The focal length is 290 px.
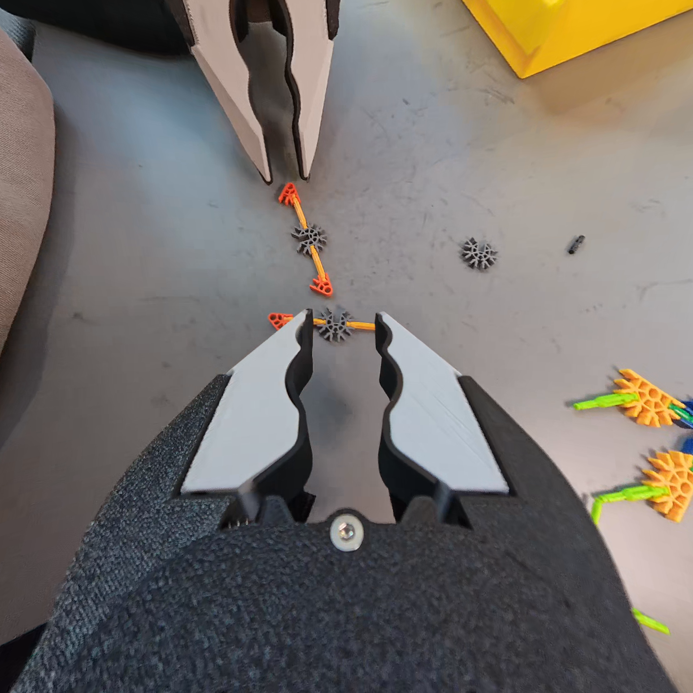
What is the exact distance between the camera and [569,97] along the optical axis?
0.718 feet

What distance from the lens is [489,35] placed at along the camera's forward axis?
0.733 feet

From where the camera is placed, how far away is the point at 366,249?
0.189 metres

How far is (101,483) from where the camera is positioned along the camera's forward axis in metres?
0.156

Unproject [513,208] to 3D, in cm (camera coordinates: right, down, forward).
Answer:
(11.4, -9.5, 19.9)

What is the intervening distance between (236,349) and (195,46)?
0.151 m

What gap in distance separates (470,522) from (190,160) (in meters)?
0.249

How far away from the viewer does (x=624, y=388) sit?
175 mm

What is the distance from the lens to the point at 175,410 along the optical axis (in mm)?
165

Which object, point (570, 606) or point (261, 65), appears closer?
point (570, 606)

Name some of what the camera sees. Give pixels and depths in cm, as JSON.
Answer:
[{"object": "loose grey connector", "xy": [479, 253], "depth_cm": 18.9}, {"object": "yellow box", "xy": [562, 30], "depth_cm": 18.8}]

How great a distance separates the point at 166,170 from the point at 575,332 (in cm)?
28.7

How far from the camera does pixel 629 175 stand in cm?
20.8

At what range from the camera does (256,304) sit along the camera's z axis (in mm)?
179

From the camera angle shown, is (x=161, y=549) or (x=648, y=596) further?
(x=648, y=596)

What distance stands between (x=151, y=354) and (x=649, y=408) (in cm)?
29.4

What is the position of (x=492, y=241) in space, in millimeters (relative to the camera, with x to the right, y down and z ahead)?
(97, -70, 194)

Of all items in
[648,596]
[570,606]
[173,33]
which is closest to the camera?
[570,606]
